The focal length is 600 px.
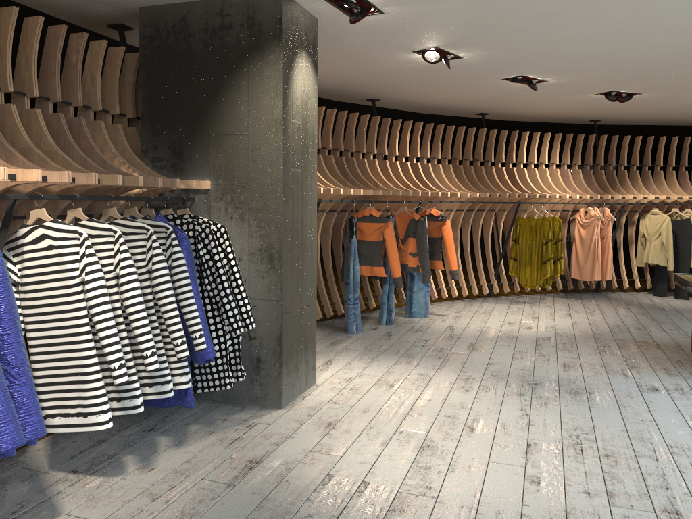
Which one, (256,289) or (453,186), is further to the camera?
(453,186)

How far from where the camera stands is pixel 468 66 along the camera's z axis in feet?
19.6

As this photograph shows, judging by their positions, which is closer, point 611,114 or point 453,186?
point 453,186

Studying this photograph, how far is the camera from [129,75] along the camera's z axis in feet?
14.7

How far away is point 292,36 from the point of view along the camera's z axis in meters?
4.05

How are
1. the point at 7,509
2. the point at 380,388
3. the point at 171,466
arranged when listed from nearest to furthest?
the point at 7,509
the point at 171,466
the point at 380,388

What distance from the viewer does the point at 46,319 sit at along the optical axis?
2905mm

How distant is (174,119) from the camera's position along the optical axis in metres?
4.21

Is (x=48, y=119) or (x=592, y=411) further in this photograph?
(x=592, y=411)

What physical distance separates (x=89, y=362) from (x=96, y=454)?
0.81m

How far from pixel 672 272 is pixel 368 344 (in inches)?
248

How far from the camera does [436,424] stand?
3.84m

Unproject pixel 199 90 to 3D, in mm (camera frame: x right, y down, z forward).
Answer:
(-1013, -1091, 4131)

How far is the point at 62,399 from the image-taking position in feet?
9.54

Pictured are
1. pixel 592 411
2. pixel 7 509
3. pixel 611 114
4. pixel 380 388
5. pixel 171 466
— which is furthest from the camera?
pixel 611 114

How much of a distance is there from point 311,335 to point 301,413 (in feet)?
2.32

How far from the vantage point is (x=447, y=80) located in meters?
6.68

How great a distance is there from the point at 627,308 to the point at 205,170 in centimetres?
643

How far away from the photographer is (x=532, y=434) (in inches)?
145

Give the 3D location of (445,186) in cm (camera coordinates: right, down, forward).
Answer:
(138, -87, 833)

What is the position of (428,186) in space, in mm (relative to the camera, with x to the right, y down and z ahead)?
(1110, -845, 8036)

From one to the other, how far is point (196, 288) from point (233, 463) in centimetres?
104

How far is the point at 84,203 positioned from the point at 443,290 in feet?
18.4
